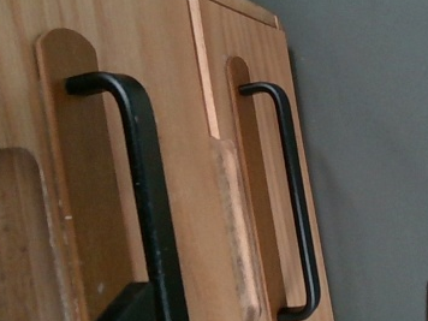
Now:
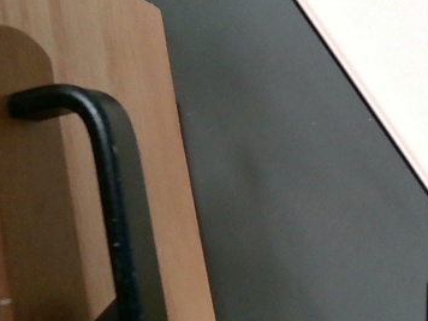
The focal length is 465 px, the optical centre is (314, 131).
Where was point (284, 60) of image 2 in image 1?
[396, 8]
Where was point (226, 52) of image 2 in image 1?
[340, 0]
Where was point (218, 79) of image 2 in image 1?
[331, 26]
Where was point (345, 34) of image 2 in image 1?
out of view
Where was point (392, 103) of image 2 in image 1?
out of view
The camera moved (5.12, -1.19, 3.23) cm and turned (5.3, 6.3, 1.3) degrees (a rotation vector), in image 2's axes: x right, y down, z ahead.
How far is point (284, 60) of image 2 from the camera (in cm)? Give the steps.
Same point in image 1: (396, 8)
Lens distortion: small
With the camera's turn undone = (396, 8) rotated by (-5.3, -6.3, -1.3) degrees = (341, 53)
Shift in x = 341 - 284 = 57 px
Pixels from centre = 341 - 314 = 27 px
Depth = (focal length * move right - pixels from centre * move ahead) / shift = (465 * 5.12 - 27 * 3.23) / 57 = (2380.8 - 87.21) / 57 = 2293.59 / 57 = 40.2 cm
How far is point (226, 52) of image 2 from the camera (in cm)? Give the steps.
Same point in image 1: (340, 0)
Lens distortion: small
With the camera's turn undone = (340, 0) rotated by (-5.3, -6.3, -1.3) degrees = (286, 45)
Shift in x = 286 - 226 = 60 px
Pixels from centre = 286 - 314 = -28 px
Depth = (focal length * move right - pixels from centre * move ahead) / shift = (465 * 5.12 - (-28) * 3.23) / 60 = (2380.8 - (-90.44)) / 60 = 2471.24 / 60 = 41.2 cm
